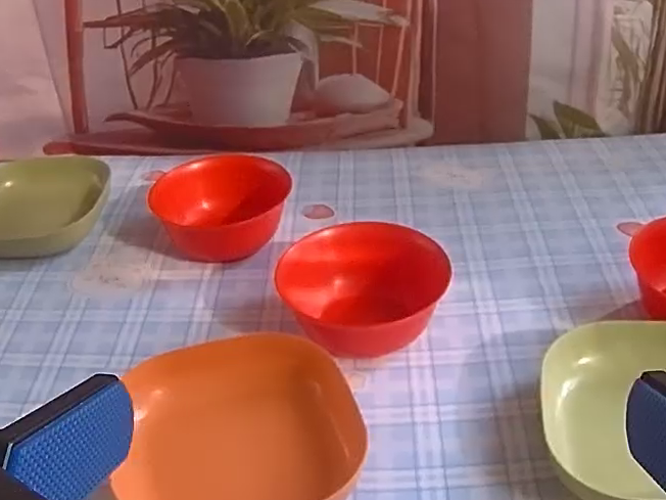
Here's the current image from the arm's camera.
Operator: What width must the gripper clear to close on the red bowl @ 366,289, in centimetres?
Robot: It's about 12 centimetres across.
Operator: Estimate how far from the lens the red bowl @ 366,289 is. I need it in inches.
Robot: Depth: 22 inches.
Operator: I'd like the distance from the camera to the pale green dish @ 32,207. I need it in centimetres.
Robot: It's about 69 centimetres away.
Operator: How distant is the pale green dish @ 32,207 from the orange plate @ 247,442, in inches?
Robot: Estimated: 15 inches.
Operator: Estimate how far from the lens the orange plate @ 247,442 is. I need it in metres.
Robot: The camera is 0.45 metres from the orange plate @ 247,442.
